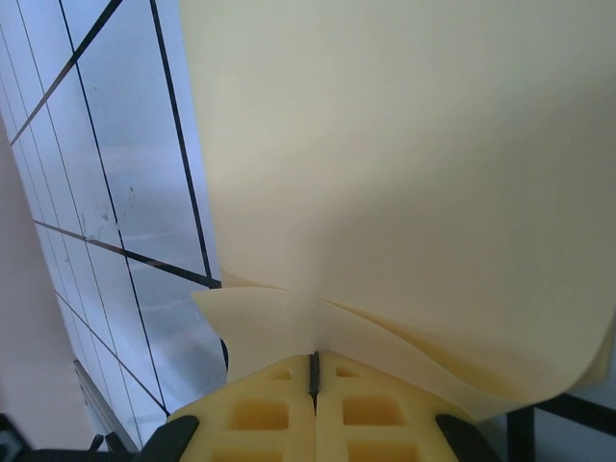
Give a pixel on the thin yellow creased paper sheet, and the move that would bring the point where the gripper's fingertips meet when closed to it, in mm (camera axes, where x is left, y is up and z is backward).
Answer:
(404, 173), offset (-14, 45, 30)

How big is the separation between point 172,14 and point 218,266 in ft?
0.245

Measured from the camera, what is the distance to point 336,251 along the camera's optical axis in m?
0.081

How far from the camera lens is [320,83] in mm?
72

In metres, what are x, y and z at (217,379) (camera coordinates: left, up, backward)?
(0.036, -0.058, -0.151)

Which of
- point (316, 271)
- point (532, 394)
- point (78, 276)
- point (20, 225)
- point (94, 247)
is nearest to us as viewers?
point (532, 394)

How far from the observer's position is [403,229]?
0.066m

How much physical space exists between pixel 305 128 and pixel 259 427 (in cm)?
6.0

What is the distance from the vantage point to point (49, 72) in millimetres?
231

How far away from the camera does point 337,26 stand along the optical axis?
66 millimetres

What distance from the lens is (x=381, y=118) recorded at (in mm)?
64

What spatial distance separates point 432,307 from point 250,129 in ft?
0.191

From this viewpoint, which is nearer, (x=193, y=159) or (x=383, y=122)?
(x=383, y=122)

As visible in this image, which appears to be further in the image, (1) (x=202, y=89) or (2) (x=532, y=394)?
(1) (x=202, y=89)

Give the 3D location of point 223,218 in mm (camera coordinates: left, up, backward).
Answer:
(25, 5, -113)

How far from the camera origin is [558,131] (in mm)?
46

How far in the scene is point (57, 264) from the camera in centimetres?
44.0

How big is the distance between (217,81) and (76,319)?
435mm
